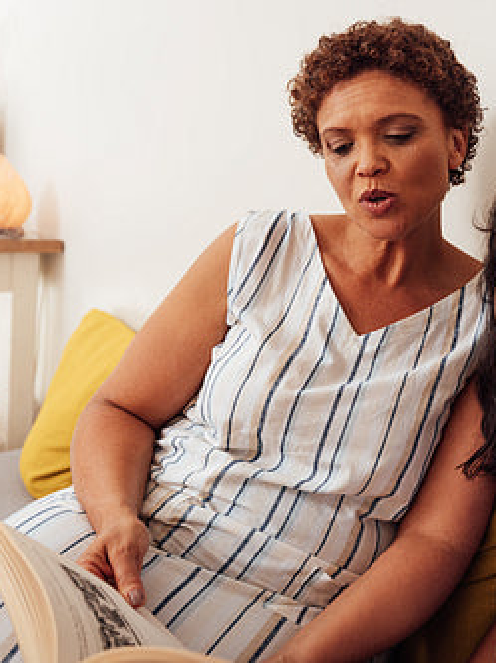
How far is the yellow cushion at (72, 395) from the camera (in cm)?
189.5
